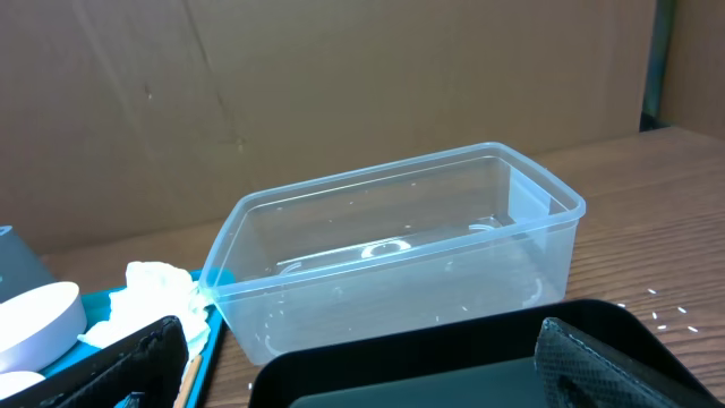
(1) From the fingertips, how would one move along the gripper's axes to arrive at the small pale round bowl at (41, 343)?
Solution: Left by 316mm, down by 206mm, forward by 196mm.
